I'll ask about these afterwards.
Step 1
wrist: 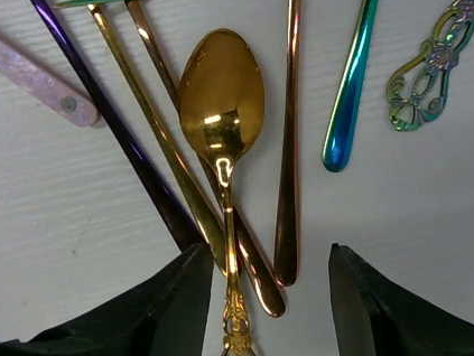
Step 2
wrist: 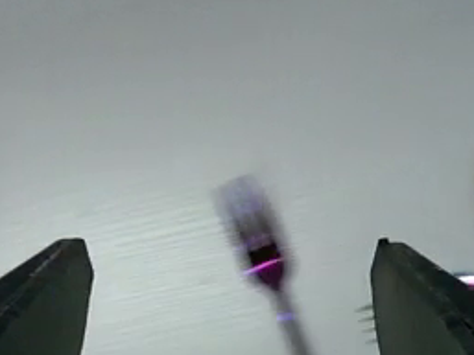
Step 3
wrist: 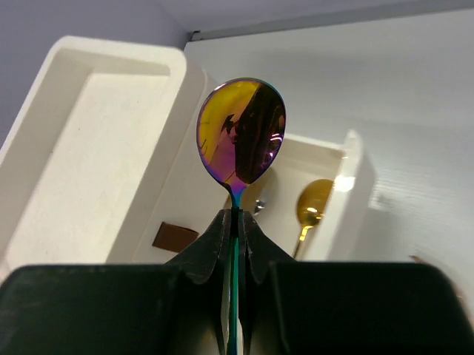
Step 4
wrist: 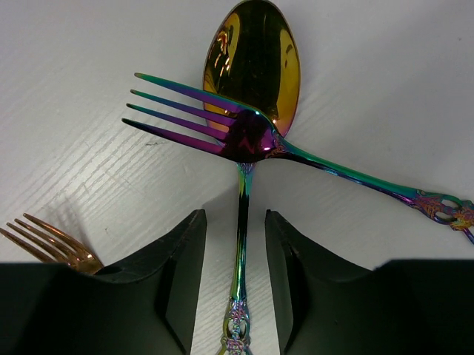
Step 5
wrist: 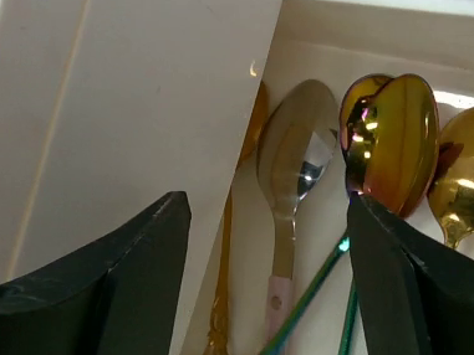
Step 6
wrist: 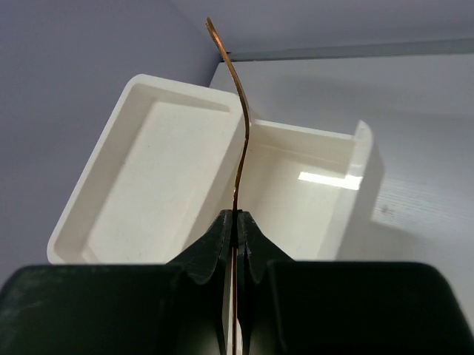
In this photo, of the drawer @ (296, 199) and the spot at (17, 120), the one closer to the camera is the drawer @ (296, 199).
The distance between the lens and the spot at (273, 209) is 34 centimeters.
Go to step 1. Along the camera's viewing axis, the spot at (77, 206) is 20 centimeters out.
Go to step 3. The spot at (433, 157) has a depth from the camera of 33 centimeters.
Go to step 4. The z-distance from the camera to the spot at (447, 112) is 14 centimeters.
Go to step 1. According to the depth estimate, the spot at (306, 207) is 19 centimeters from the camera.
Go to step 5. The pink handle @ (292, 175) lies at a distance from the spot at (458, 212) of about 8 centimeters.
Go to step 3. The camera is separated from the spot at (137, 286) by 3 centimeters.
